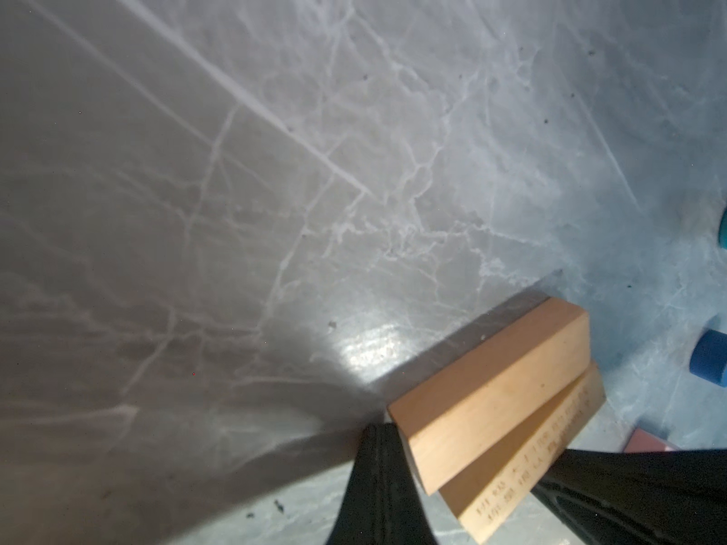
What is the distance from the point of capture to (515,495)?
11.2 cm

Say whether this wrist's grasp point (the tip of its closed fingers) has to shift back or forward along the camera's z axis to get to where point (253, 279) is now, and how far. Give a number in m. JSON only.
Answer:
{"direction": "back", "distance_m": 0.022}

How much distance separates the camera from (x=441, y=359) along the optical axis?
10.0 cm

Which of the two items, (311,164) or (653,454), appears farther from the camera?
(653,454)

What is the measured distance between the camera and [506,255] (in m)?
0.100

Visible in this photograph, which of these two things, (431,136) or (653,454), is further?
(653,454)

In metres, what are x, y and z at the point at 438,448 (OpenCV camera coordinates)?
(0.022, 0.048, 0.089)

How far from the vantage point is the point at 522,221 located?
0.099 meters

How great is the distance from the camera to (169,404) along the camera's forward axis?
0.073 m

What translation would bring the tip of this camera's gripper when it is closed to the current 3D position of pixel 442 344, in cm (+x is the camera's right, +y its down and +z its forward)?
(2.1, -2.7, 0.4)

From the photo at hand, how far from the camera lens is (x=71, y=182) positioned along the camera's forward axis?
0.186ft

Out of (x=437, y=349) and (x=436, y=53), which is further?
(x=437, y=349)

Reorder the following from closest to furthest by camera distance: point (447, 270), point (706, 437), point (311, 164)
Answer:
point (311, 164), point (447, 270), point (706, 437)

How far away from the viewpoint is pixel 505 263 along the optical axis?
0.328ft

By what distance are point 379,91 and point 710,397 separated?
323mm

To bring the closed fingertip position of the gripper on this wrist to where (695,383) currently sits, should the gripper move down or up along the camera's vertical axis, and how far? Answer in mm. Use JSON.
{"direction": "down", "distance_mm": 22}

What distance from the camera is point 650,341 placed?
15.6cm

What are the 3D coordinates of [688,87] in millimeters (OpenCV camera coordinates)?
(131, -70, 114)

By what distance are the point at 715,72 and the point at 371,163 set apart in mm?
162

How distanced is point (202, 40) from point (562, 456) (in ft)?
0.544

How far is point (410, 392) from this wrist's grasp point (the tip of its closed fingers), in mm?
17

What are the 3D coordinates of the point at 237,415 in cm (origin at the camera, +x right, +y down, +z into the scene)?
(-3.1, 3.4, 8.0)

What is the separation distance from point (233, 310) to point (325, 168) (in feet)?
0.123

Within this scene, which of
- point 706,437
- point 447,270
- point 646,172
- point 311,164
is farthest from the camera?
point 706,437

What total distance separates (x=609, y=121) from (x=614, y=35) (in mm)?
24

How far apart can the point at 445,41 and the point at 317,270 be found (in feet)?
0.205

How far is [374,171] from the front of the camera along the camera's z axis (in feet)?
0.250
